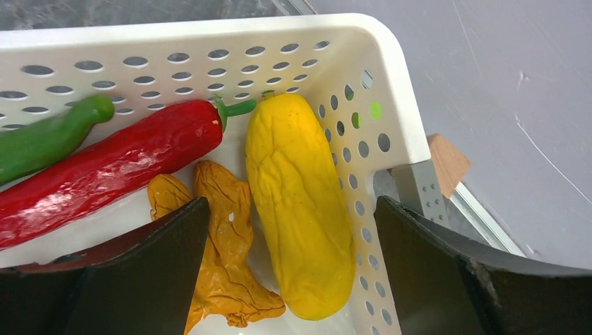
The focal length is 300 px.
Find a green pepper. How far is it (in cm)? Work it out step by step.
Position in the image: (42, 140)
Opposite edges: (45, 117), (62, 159)
Apparent size = sqrt((62 - 45)^2 + (159 - 117)^2) = 45 px
Physical size: about 1.9 cm
Distance from the camera = focal length * physical size / apparent size = 300 * 1.9 / 45 = 12.7 cm
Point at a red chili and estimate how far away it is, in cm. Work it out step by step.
Position in the image: (105, 174)
Opposite edges: (108, 137), (135, 190)
Apparent size = sqrt((135 - 108)^2 + (190 - 137)^2) = 59 px
Physical size: about 2.8 cm
Distance from the camera = focal length * physical size / apparent size = 300 * 2.8 / 59 = 14.2 cm
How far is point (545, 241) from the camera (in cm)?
22.9
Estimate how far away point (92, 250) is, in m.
0.084
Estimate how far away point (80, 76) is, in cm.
11.3
